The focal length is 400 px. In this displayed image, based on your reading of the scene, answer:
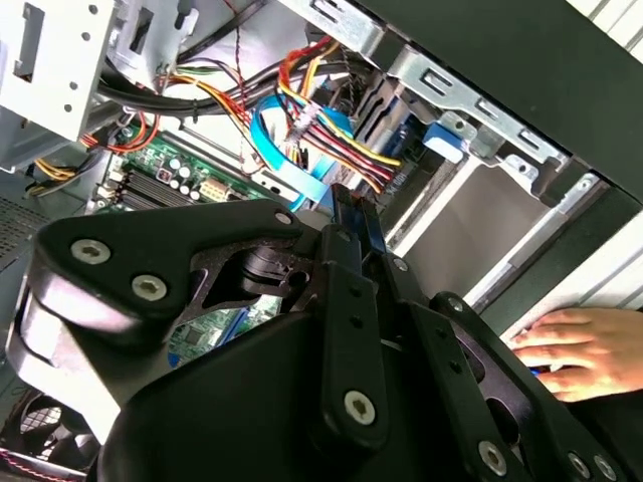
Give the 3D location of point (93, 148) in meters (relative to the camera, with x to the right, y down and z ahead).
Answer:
(-0.161, -0.065, 0.280)

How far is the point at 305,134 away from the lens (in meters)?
0.161

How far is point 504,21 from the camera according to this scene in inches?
5.22

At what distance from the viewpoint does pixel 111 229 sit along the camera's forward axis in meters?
0.077

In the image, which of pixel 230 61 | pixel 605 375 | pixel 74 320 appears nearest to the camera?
pixel 74 320

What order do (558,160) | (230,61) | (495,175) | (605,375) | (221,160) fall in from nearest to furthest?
(558,160) < (495,175) < (230,61) < (221,160) < (605,375)

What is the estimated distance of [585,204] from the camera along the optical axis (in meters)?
0.168

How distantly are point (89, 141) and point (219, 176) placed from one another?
96 mm

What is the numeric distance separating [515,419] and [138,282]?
0.296ft

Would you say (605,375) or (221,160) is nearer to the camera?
(221,160)

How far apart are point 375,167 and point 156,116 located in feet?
0.649

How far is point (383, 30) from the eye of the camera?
0.455 ft

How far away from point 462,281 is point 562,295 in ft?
0.759

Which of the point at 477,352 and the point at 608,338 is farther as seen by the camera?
the point at 608,338

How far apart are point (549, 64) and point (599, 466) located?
125 mm

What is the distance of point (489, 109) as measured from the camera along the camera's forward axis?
152mm

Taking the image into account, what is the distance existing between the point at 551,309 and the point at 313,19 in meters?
0.401

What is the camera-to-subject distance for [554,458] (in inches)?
3.11

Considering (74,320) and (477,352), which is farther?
(477,352)

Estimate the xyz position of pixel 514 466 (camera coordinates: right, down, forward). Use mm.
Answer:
(33, 39, 67)

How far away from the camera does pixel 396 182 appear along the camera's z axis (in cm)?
17.3

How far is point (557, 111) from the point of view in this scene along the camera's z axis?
14.7cm

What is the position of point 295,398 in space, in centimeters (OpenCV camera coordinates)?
(-0.4, 2.8, 7.0)
